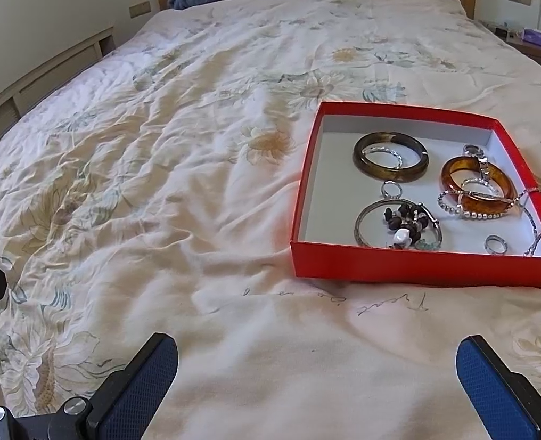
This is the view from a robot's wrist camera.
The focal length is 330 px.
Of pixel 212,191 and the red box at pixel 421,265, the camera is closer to the red box at pixel 421,265.
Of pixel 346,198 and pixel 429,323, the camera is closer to pixel 429,323.
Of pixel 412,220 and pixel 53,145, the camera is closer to pixel 412,220.
